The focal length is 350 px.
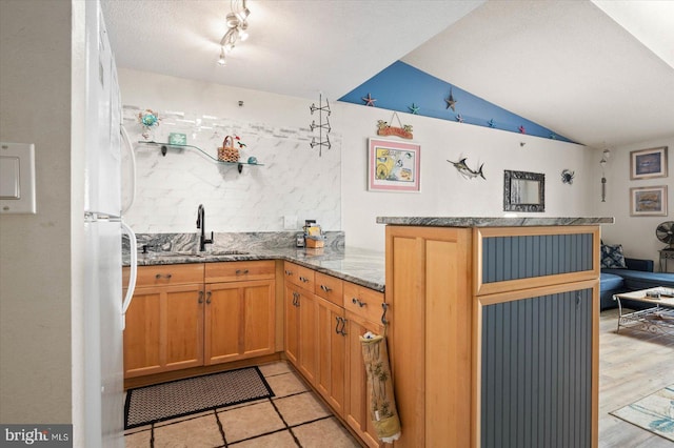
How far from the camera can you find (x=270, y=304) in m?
2.93

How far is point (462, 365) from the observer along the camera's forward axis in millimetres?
1222

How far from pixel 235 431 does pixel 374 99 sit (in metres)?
3.49

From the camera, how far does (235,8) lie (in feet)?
7.29

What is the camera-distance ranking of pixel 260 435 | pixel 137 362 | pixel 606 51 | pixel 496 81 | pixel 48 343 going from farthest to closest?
pixel 496 81 → pixel 606 51 → pixel 137 362 → pixel 260 435 → pixel 48 343

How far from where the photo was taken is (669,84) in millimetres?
4090

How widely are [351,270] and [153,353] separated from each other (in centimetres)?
165

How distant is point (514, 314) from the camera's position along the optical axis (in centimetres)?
134

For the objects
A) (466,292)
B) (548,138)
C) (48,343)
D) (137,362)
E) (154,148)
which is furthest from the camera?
(548,138)

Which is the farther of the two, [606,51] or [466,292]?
[606,51]

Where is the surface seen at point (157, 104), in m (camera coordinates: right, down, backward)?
(-1.58, -1.05, -3.11)

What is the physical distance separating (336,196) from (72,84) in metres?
3.16

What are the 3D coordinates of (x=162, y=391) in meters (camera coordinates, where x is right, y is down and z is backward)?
(-1.25, 1.20, -2.53)

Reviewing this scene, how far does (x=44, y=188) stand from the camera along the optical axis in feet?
2.31

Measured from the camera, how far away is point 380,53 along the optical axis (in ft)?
9.16

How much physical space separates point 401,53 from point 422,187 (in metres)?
1.94

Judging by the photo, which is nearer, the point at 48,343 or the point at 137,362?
the point at 48,343

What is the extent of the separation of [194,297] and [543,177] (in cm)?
536

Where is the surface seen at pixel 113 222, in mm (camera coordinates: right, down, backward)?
(-874, -6, -1382)

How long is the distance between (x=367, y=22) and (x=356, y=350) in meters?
2.11

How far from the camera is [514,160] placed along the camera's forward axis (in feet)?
17.1

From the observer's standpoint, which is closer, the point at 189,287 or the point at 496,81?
the point at 189,287

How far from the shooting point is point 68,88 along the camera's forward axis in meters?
0.72
